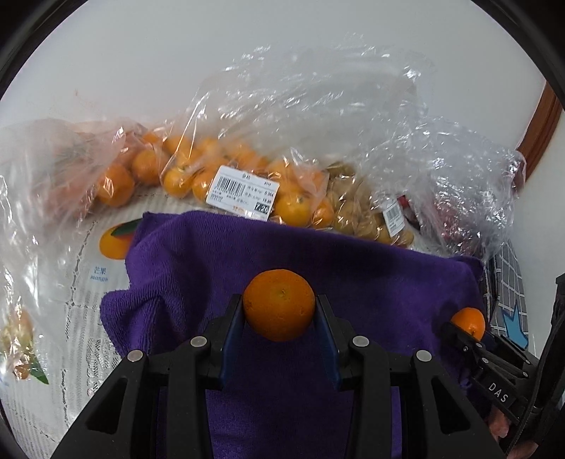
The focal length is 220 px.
The oval orange fruit located at x=279, y=303 width? Use inches. Format: JSON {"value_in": 1.5}
Estimate the distance that separates the oval orange fruit located at x=279, y=303 and the purple towel located at x=279, y=407. Use inches. Format: JSON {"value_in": 2.9}
What is the distance between the camera and the purple towel? Use inches. Format: JSON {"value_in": 4.3}
